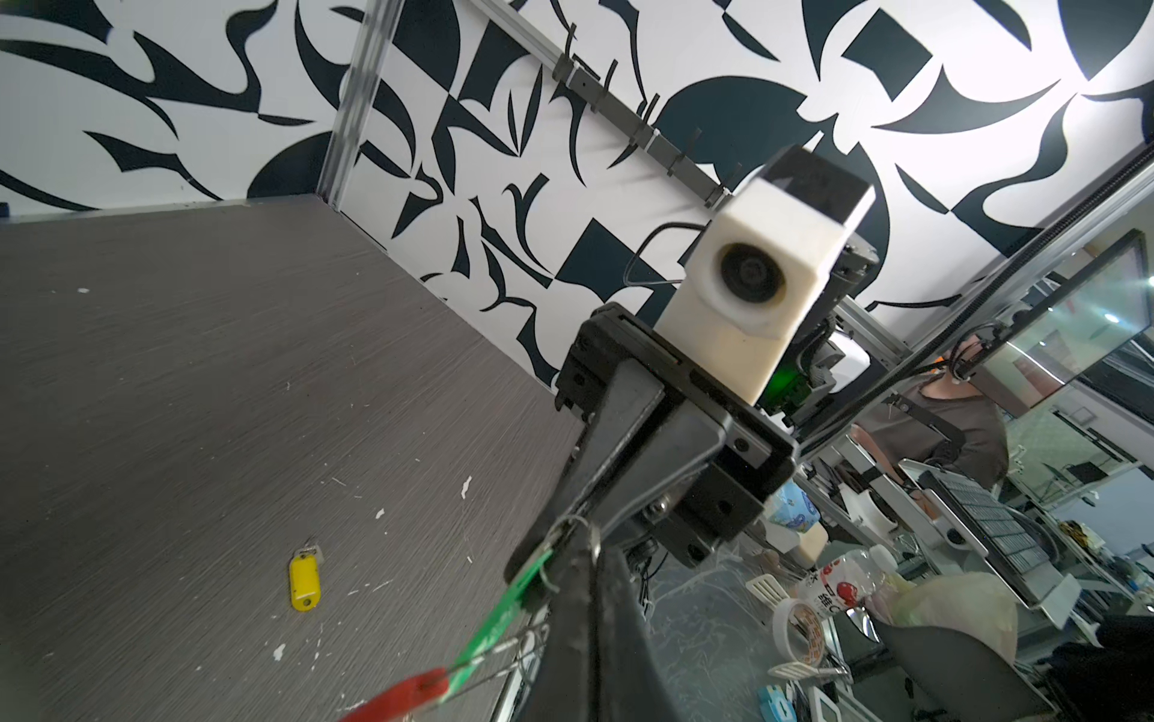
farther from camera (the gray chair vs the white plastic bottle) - the gray chair
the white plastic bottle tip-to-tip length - 15.7 cm
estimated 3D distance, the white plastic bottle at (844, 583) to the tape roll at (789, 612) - 11.0 cm
